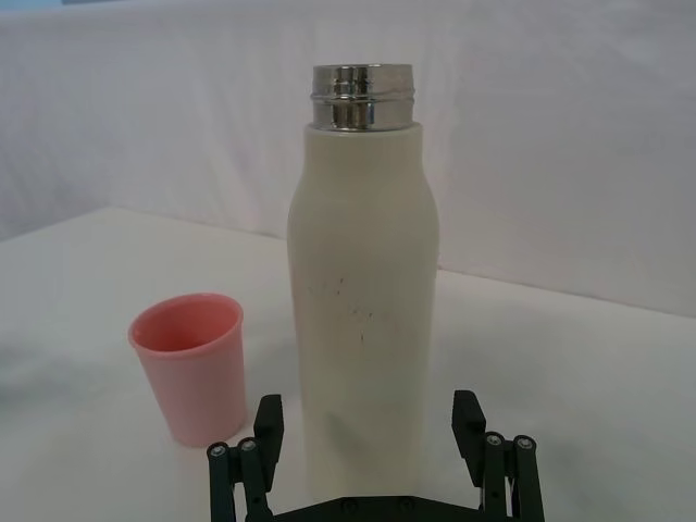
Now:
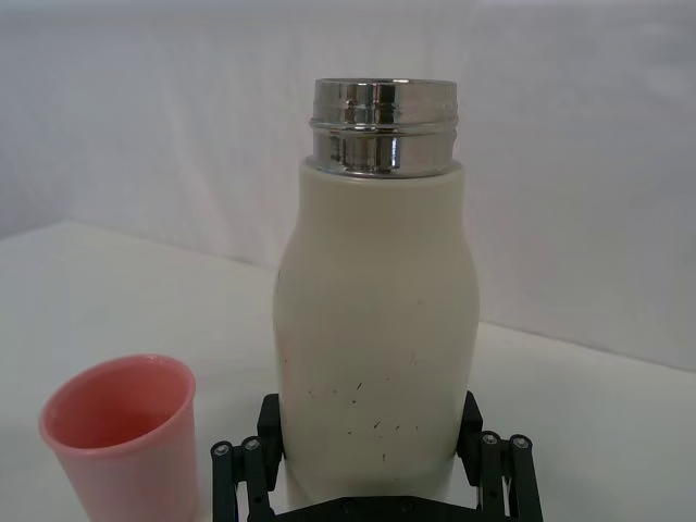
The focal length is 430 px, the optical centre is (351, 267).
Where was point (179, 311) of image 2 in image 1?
[216, 277]
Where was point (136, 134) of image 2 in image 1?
[171, 122]
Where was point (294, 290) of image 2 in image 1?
[322, 202]
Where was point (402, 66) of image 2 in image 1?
[409, 51]
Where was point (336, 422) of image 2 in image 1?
[352, 295]
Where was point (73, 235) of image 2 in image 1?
[116, 217]
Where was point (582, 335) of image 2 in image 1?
[576, 290]
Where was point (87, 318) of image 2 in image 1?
[137, 283]
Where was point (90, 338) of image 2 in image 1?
[142, 299]
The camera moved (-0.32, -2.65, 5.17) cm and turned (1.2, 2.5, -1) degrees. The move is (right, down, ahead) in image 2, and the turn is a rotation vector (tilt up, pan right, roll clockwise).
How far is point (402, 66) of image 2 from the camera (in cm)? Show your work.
Match in image 1: (409, 51)
Lens distortion: small
With the camera's turn undone = (409, 51) rotated by (-1.2, -2.5, 1) degrees = (393, 64)
Parallax in x = 393 − 402 = -9 px, too small to triangulate
Depth by eye ≈ 36.9 cm
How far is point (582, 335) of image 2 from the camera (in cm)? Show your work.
Match in image 1: (576, 290)
Lens distortion: small
With the camera's turn undone = (576, 290) rotated by (-1.2, -2.5, 1) degrees = (552, 302)
Parallax in y = 302 − 335 = -33 px
Pixels from centre = 302 − 267 = 35 px
Depth = (focal length × move down − pixels from centre × move ahead) ÷ parallax = (430 × (-2.65) − 35 × 5.17) ÷ (-33) = (-1139.5 − 180.95) ÷ (-33) = -1320.45 ÷ (-33) = 40.0 cm
